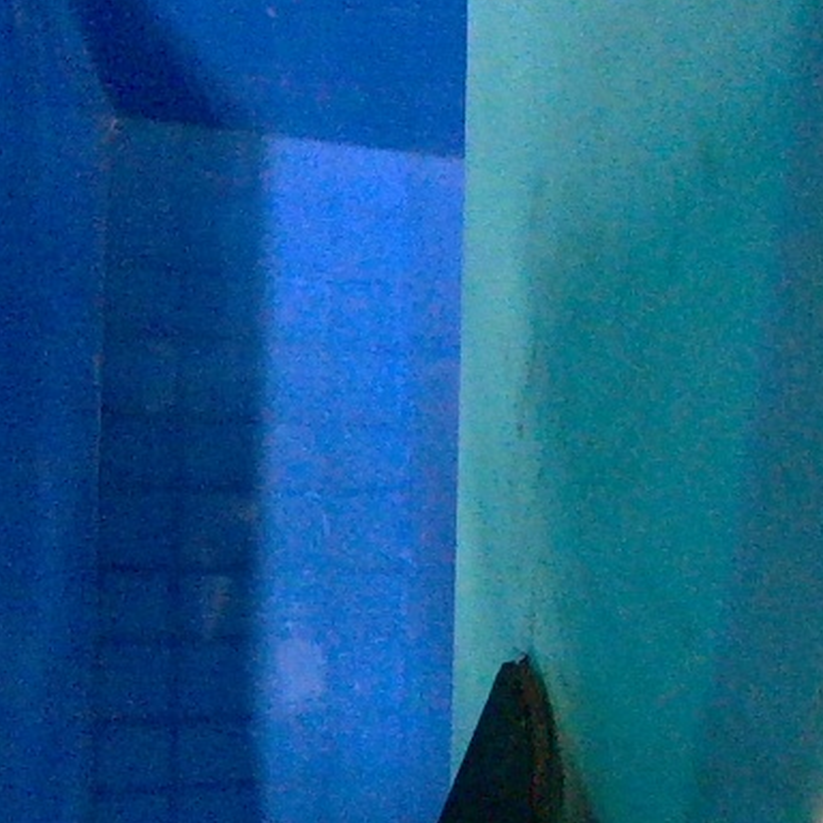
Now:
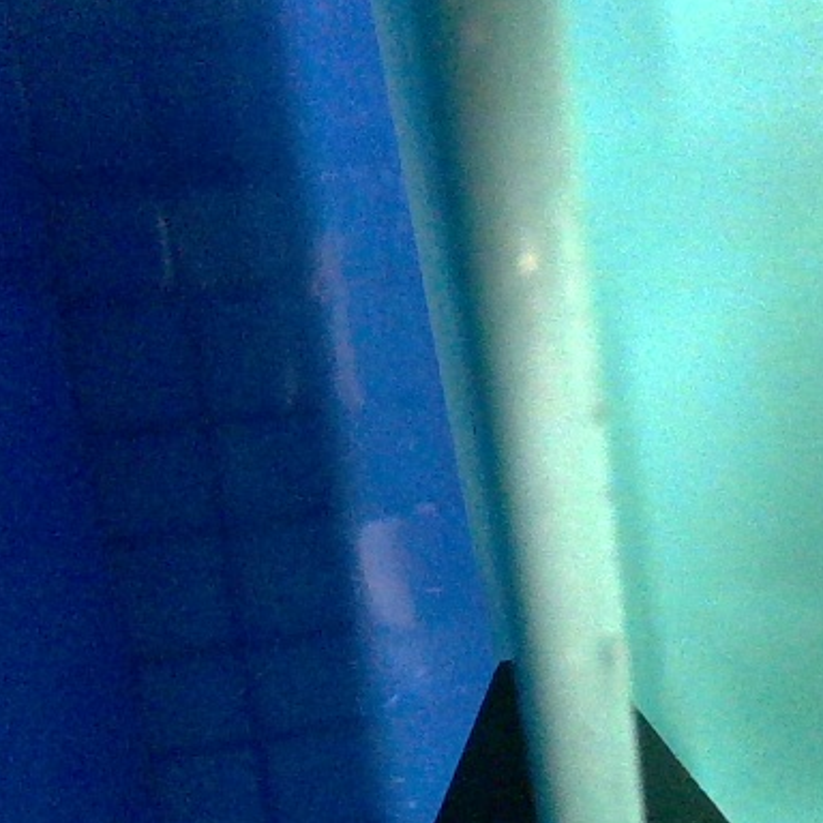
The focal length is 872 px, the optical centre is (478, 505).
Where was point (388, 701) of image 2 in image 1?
[273, 630]
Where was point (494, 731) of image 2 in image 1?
on the gripper
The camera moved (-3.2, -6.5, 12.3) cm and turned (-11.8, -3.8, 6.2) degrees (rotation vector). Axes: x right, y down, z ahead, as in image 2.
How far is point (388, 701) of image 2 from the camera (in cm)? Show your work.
Match in image 1: (273, 630)
Lens distortion: small
Corrected for the turn = (273, 630) rotated by (11.8, 3.8, -6.2) degrees = (340, 467)
Disparity in y = 467 - 701 = -234 px
Pixels from centre = 467 - 505 = -38 px
Depth = (focal length · move down - pixels from centre · move ahead) / disparity = (872 · (-6.5) - (-38) · 12.3) / (-234) = (-5668 - (-467.4)) / (-234) = -5200.6 / (-234) = 22.2 cm
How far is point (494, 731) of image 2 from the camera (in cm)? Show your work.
Match in image 1: it moves with the camera, so can't triangulate
Estimated depth ≈ 8.2 cm
